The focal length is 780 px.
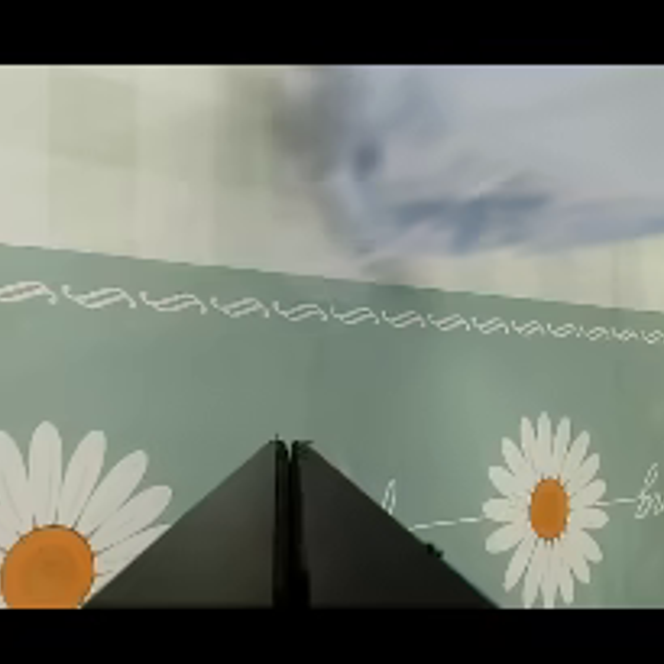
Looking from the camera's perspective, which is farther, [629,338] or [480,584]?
[629,338]

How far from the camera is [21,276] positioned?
304mm

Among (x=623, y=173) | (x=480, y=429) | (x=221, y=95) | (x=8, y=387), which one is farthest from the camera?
(x=623, y=173)

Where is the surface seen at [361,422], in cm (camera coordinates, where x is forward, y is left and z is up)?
(39.9, -1.5, -4.7)

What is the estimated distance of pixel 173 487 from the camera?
335mm

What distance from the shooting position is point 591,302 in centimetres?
52.2

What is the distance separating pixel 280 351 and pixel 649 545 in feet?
1.076

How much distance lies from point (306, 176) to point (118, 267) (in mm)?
111

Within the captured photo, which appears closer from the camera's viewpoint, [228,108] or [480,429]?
[228,108]

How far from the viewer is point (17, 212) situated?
12.00 inches

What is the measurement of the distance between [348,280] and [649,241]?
278mm

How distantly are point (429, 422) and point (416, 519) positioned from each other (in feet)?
0.173

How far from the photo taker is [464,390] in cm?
44.6

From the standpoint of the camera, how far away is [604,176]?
54.1 cm

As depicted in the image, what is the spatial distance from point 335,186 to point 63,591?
0.755ft

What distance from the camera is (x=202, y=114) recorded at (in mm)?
358

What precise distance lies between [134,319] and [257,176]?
0.095m

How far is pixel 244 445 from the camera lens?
0.358 m

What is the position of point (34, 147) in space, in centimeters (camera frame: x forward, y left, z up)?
(31.0, 12.0, 7.5)

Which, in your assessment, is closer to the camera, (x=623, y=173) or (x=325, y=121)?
(x=325, y=121)

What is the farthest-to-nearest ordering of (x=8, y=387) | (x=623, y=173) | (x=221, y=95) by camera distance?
(x=623, y=173) > (x=221, y=95) > (x=8, y=387)

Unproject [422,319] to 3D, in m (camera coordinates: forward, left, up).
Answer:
(0.431, -0.050, 0.007)

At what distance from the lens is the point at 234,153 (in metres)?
0.367
